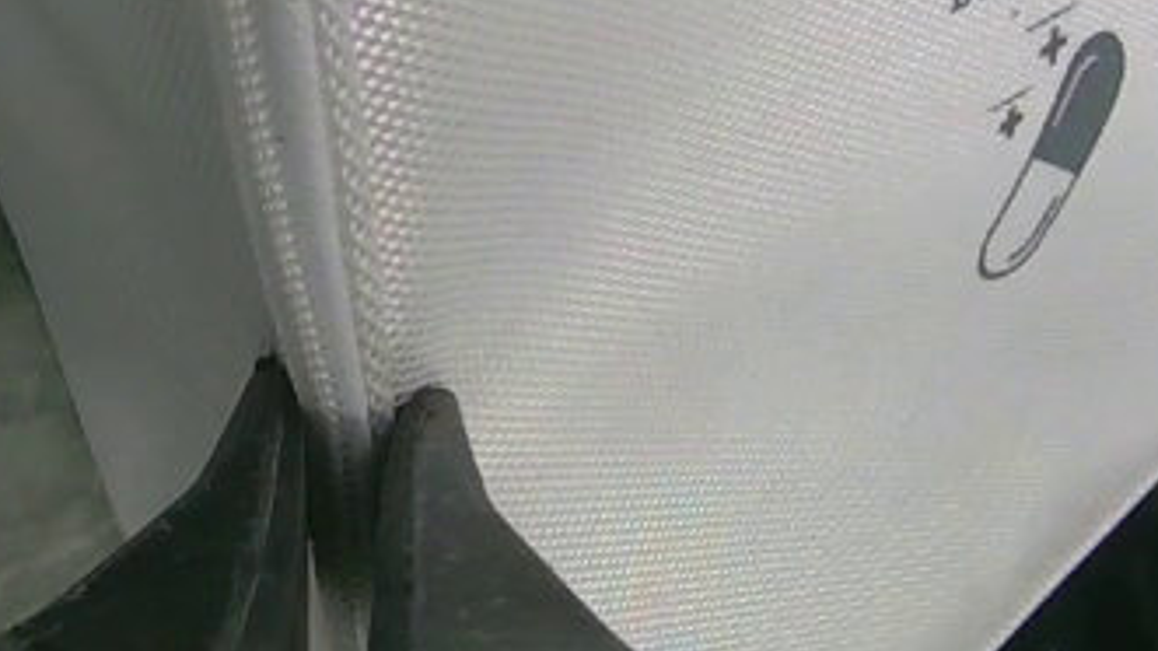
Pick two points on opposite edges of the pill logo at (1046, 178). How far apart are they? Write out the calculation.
Physical span ~ 4.0 cm
Opposite edges: (1000, 277), (1114, 37)
Span in pixels = sqrt((1114 - 1000)**2 + (277 - 37)**2) = 266 px
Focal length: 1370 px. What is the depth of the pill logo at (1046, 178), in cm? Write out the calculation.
Depth = focal length * physical span / span in pixels = 1370 * 4.0 / 266 = 20.6 cm
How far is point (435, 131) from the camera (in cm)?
12.7
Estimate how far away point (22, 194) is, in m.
0.186
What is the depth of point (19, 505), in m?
0.215
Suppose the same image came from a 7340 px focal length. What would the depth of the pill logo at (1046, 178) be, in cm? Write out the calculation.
Depth = focal length * physical span / span in pixels = 7340 * 4.0 / 266 = 110.4 cm
